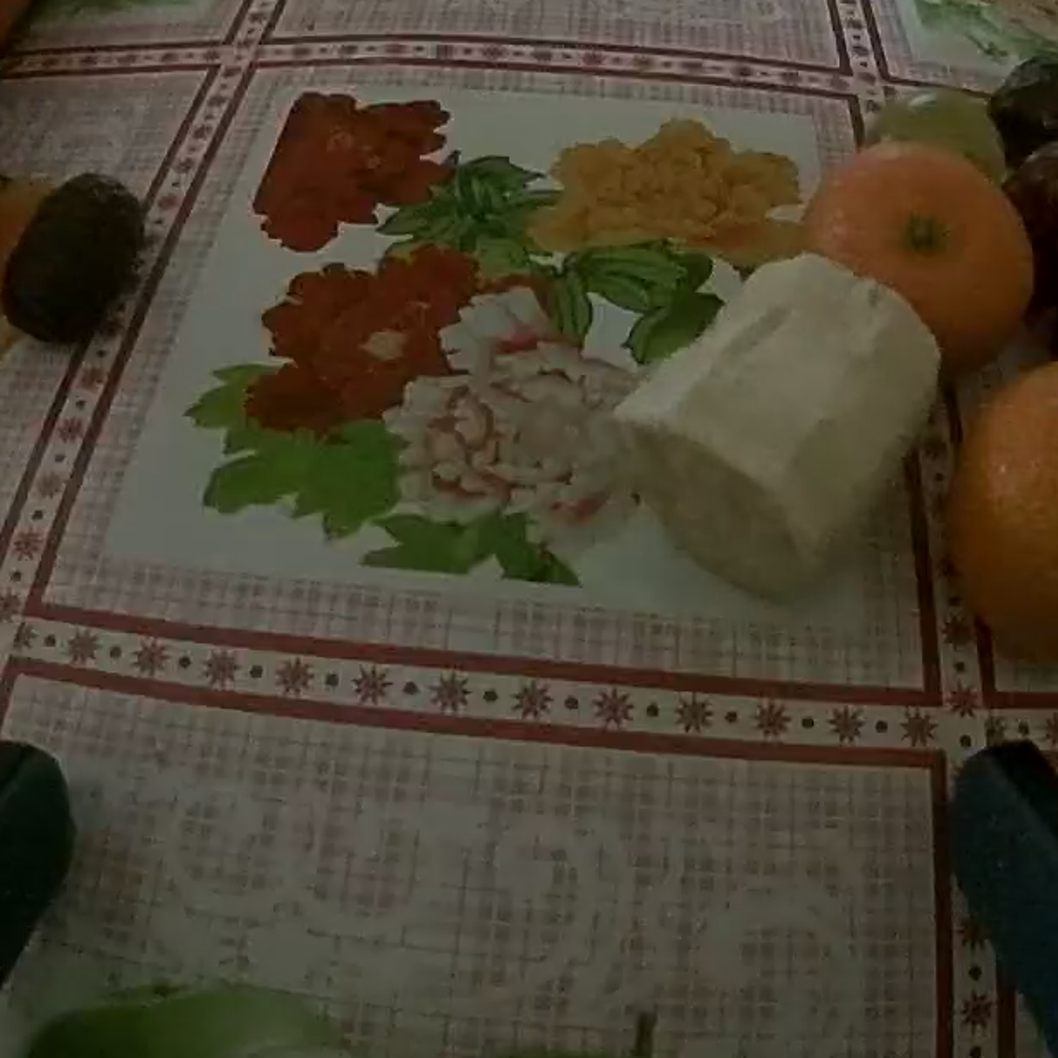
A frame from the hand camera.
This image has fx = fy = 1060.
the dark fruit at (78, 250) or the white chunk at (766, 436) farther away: The dark fruit
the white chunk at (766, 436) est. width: 27 mm
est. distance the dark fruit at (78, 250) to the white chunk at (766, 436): 101 mm
